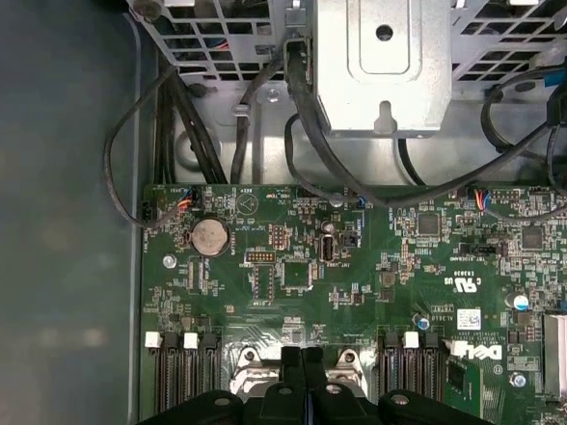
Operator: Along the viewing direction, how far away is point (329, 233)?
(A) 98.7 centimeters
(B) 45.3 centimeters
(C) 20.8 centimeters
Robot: C
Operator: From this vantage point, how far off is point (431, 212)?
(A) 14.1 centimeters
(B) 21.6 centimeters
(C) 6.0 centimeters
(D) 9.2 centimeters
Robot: B
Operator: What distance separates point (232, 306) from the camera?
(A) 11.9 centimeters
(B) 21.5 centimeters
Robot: B
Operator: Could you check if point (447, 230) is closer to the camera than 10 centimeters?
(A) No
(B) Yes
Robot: A
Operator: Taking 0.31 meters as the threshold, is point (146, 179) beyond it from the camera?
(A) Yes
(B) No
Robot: B
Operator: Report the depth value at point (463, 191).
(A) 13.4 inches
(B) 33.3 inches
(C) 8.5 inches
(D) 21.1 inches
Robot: C
